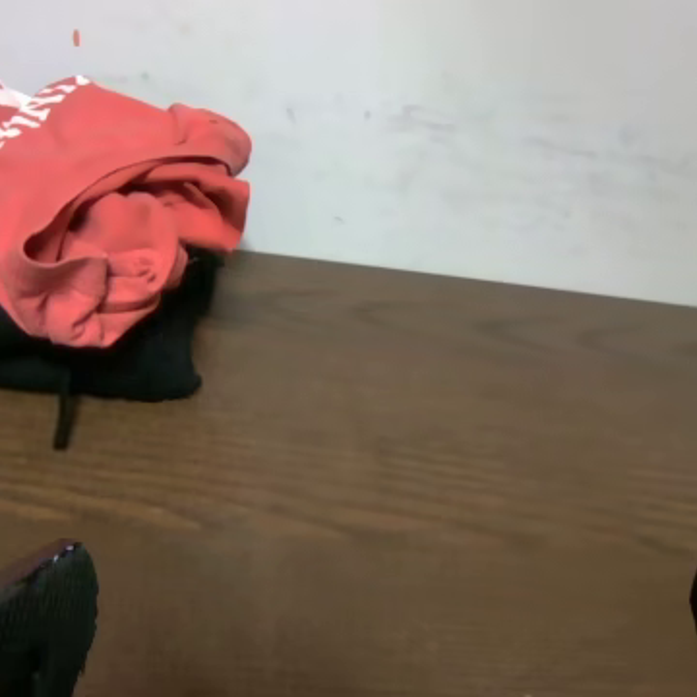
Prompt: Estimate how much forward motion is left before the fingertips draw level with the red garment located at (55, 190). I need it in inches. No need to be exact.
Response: Close to 10 inches.

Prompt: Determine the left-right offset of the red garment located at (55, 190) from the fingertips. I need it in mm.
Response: It's 172 millimeters to the left.

